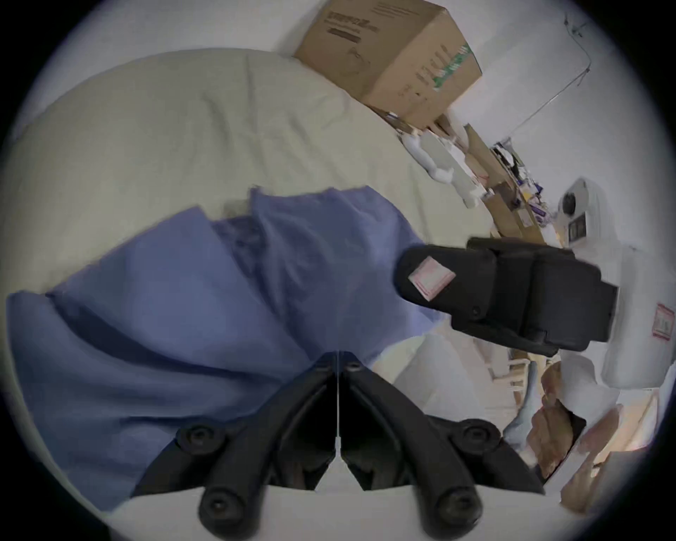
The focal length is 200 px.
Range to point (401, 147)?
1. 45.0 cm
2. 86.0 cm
1
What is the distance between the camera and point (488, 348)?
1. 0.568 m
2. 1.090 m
2
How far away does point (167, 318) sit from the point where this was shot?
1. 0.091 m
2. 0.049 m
1
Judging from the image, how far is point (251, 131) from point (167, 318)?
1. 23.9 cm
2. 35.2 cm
1
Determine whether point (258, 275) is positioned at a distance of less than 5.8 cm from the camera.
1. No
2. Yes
1
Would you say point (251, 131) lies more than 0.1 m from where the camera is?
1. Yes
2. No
1
